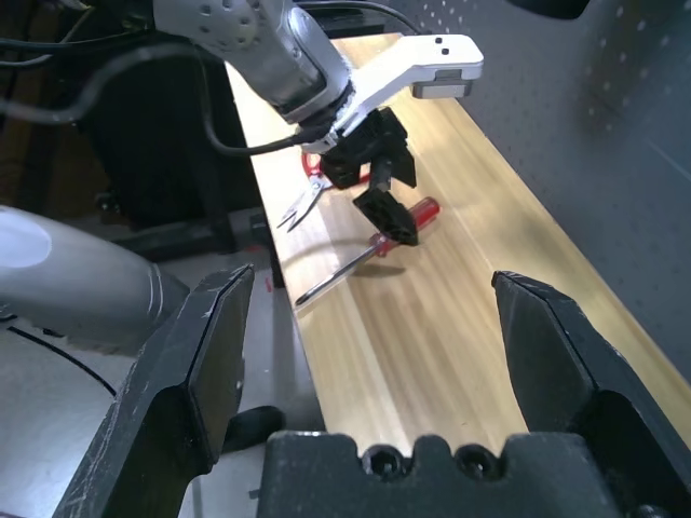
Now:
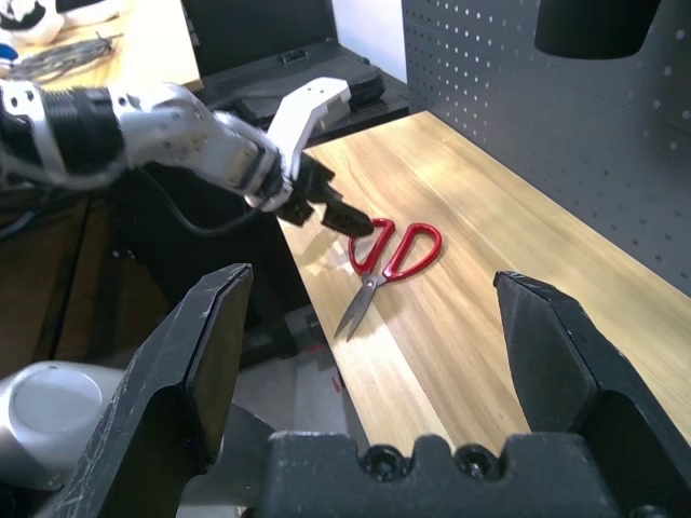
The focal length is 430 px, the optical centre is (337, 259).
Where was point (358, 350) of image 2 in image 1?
[295, 242]
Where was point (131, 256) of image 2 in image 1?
[72, 123]
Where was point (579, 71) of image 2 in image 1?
[538, 25]
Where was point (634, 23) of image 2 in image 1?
out of view
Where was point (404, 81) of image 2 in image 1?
out of view
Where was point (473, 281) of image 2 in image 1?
[406, 200]
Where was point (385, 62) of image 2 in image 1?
out of view
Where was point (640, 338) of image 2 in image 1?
[526, 267]
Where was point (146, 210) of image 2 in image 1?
[94, 77]
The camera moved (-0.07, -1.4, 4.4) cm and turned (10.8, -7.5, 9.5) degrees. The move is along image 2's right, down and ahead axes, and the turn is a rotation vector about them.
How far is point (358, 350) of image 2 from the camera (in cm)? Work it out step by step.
In image 1: (295, 242)
Lens distortion: small
Corrected for the turn = (295, 242) rotated by (-10.8, 7.5, -9.5) degrees = (356, 326)
Parallax in y = 326 − 350 = -24 px
Pixels from centre = 326 − 259 = 67 px
Depth = (focal length × move down − pixels from centre × move ahead) / parallax = (430 × (-1.4) − 67 × 4.4) / (-24) = (-602 − 294.8) / (-24) = -896.8 / (-24) = 37.4 cm
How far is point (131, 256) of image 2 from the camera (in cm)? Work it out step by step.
In image 1: (72, 123)
Lens distortion: small
Corrected for the turn = (72, 123) rotated by (-10.8, 7.5, -9.5) degrees = (140, 250)
Parallax in x = 140 − 131 = 9 px, too small to triangulate
Depth by eye ≈ 96.3 cm
